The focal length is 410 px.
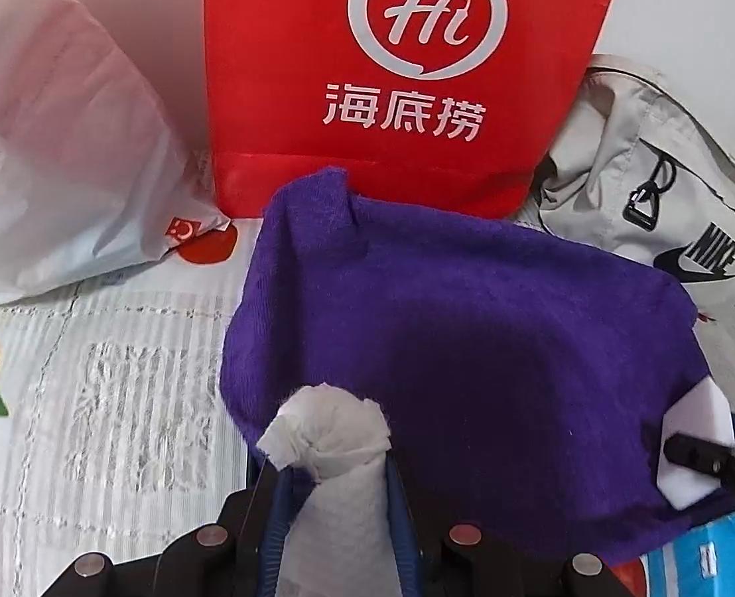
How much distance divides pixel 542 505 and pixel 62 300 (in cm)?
29.8

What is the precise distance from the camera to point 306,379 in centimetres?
19.4

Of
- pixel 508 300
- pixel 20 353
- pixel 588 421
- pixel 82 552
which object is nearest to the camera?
pixel 82 552

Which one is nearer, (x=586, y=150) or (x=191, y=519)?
(x=191, y=519)

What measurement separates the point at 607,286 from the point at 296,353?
0.25m

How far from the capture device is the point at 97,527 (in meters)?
0.13

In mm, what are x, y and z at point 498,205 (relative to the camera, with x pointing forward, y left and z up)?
(293, -99, 72)

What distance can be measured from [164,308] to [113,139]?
0.326 feet

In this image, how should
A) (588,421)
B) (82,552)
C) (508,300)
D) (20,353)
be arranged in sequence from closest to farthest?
1. (82,552)
2. (20,353)
3. (588,421)
4. (508,300)

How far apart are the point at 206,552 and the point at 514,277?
260mm

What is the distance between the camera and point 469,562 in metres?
0.06

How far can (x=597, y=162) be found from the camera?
10.65 inches

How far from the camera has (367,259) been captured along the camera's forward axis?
25.3 centimetres

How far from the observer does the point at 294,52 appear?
7.27 inches

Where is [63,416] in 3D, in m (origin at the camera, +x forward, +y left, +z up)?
(0.158, 0.154, -0.055)

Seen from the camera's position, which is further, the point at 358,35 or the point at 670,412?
the point at 670,412

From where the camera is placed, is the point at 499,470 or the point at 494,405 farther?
the point at 494,405

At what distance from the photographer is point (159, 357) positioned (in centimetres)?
19.2

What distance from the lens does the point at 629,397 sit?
236mm

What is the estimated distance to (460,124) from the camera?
231 millimetres

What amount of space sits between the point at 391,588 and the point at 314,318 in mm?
148

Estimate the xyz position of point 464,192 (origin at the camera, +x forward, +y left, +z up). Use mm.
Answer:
(274, -68, 75)

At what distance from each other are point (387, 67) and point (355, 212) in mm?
89
